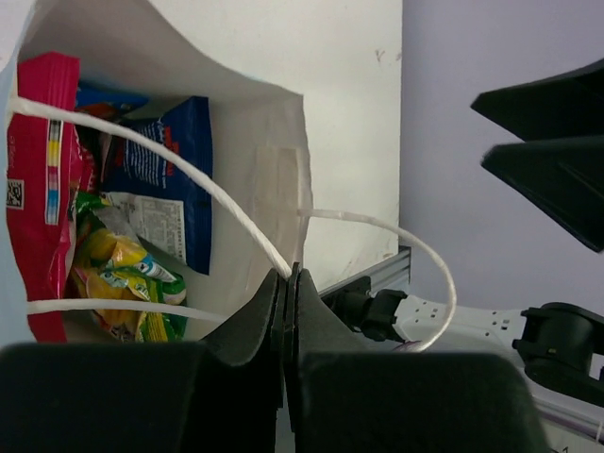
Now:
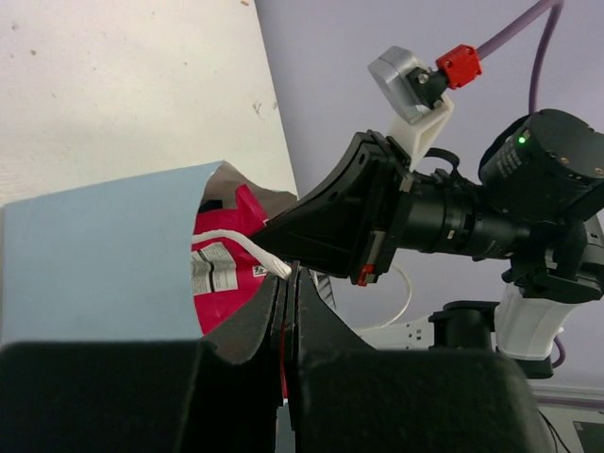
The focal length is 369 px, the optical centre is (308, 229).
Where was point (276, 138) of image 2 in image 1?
[391, 92]
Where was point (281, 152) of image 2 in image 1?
[393, 108]
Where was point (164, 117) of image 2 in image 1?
[286, 42]
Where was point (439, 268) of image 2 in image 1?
[537, 270]
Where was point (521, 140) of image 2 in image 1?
moved
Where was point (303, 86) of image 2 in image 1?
[434, 40]
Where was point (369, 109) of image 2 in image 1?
[504, 76]
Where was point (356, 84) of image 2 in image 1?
[496, 45]
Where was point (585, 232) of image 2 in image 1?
out of view
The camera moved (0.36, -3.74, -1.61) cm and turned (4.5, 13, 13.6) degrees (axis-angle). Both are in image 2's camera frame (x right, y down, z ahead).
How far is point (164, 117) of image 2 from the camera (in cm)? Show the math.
Match in image 1: (286, 42)
Lens distortion: small
Corrected for the turn = (286, 42) rotated by (-4.5, -13, -13.6) degrees = (161, 89)
Parallax in y = 89 - 117 = -28 px
Pixels from centre = 89 - 229 = -140 px
Depth = (focal length * move down - pixels from centre * move ahead) / parallax = (369 * (-3.74) - (-140) * (-1.61)) / (-28) = (-1380.06 - 225.4) / (-28) = -1605.46 / (-28) = 57.3 cm
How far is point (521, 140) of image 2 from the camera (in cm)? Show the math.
Match in image 1: it moved, so can't triangulate
Estimated depth ≈ 22.8 cm
